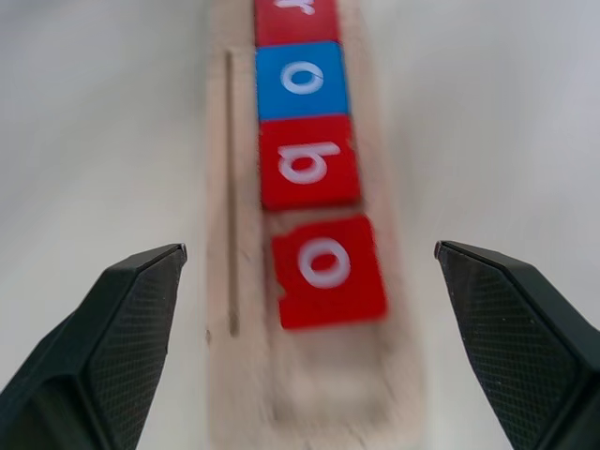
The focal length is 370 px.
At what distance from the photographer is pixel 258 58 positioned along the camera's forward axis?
0.131 metres

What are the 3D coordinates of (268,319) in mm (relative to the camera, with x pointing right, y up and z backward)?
(-7, -27, -106)

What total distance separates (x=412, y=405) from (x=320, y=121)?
3.51 inches

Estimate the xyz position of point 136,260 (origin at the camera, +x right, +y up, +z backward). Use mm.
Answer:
(-36, -8, -85)

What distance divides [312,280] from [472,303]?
41mm

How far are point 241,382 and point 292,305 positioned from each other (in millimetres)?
25

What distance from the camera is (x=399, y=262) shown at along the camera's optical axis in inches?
4.44

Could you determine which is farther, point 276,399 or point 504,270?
point 276,399

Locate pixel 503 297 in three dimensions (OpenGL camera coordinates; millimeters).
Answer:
(41, -14, -72)

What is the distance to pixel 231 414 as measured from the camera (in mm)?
100

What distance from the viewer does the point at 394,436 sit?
0.098 meters

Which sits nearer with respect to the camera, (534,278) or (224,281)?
(534,278)

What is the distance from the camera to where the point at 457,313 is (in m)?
0.092

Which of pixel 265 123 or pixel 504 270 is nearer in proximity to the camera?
pixel 504 270

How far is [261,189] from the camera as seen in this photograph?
116 millimetres

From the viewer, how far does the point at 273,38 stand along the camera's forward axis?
133mm

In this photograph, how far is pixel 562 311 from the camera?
0.064 m

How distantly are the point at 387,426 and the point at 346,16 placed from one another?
0.449ft

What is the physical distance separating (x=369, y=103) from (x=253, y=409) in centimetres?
10.3

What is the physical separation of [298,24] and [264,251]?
0.086 metres

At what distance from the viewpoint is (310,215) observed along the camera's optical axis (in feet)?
0.370
